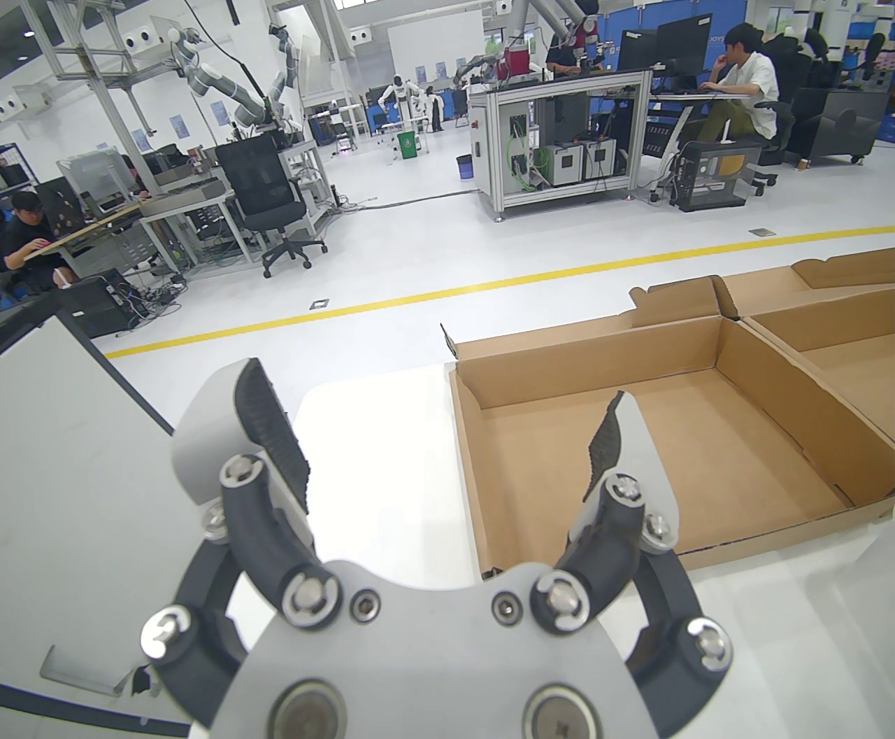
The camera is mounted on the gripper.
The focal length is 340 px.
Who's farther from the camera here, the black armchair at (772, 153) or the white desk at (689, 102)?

black armchair

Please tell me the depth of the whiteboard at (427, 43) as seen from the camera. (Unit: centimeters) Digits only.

495.0

